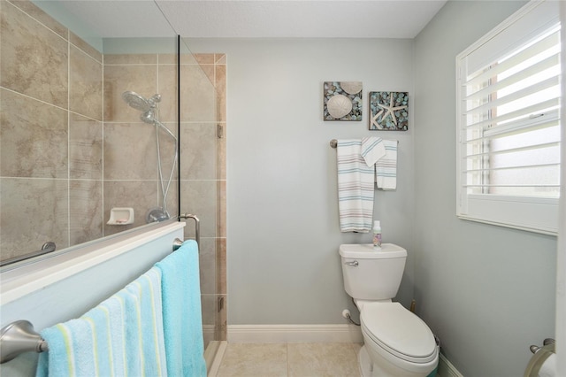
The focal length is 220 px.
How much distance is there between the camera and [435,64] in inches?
57.0

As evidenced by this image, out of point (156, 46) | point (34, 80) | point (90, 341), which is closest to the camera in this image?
point (90, 341)

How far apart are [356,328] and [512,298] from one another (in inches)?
39.0

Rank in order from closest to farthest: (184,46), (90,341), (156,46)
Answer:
(90,341), (156,46), (184,46)

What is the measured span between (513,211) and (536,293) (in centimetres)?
33

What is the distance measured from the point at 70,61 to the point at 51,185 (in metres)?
0.45

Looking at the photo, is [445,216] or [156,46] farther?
[445,216]

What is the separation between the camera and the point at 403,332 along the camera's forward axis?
1.13 meters

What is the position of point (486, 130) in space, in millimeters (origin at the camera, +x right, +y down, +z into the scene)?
(1032, -293, 1130)

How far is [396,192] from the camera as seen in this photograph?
169 centimetres

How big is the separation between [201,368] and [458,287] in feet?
4.53

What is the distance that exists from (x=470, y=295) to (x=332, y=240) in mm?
817

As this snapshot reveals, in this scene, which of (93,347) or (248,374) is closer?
(93,347)

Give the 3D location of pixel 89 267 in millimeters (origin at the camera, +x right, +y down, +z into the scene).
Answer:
(-482, 197, 557)

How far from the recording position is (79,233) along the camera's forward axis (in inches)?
27.6

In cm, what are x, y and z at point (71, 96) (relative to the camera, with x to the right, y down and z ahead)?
(-76, -33, 80)

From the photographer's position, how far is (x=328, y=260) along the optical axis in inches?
66.3

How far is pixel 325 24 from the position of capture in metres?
1.51

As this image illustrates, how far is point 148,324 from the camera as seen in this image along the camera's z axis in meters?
0.60

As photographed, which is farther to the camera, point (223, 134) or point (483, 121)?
point (223, 134)

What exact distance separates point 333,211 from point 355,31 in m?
1.30

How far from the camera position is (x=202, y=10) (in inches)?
55.4

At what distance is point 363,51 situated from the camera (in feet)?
5.46
